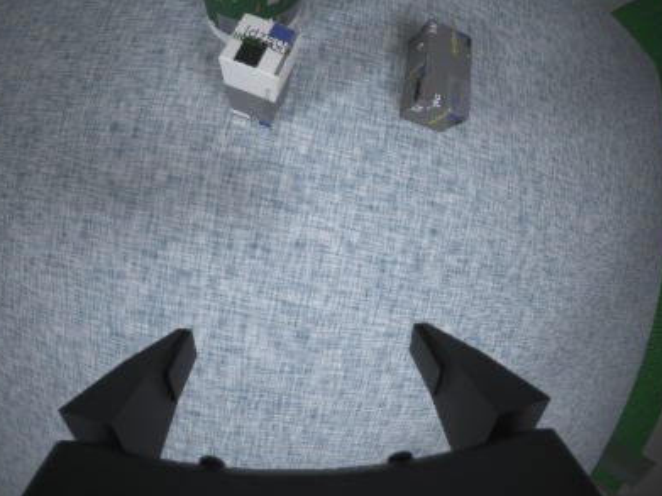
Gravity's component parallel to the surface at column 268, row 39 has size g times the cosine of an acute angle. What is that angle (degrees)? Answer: 90 deg
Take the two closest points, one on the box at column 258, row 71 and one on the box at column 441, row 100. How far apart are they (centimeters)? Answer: 8.6 centimeters
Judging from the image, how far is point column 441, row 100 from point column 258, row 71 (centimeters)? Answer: 12.9 centimeters
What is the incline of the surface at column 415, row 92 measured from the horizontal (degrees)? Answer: 89 deg
